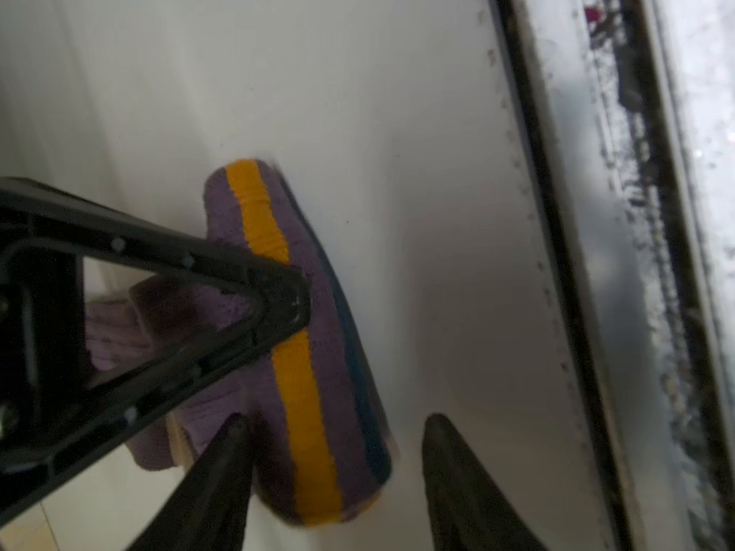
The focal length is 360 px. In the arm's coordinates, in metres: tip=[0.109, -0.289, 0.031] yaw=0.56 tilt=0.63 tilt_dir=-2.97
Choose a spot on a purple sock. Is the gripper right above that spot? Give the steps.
Purple sock: pixel (309, 399)
Spot straight below the gripper: (339, 436)
Gap right in the picture ≈ -0.009 m
Gap up in the picture ≈ 0.008 m
Picture right, in the arm's axes = (cos(yaw), sin(yaw)) = (cos(0.56), sin(0.56)) = (0.847, 0.531)
Picture up, in the arm's axes = (-sin(yaw), cos(yaw)) = (-0.531, 0.847)
Move = gap right × picture right + gap up × picture up = -0.009 × (0.847, 0.531) + 0.008 × (-0.531, 0.847) = (-0.012, 0.002) m
New position = tip + move = (0.109, -0.289) + (-0.012, 0.002) = (0.097, -0.287) m
Length of the move = √((-0.012)² + 0.002²) = 0.012 m
Lined up (within 0.02 m)? 0.012 < 0.02, so yes
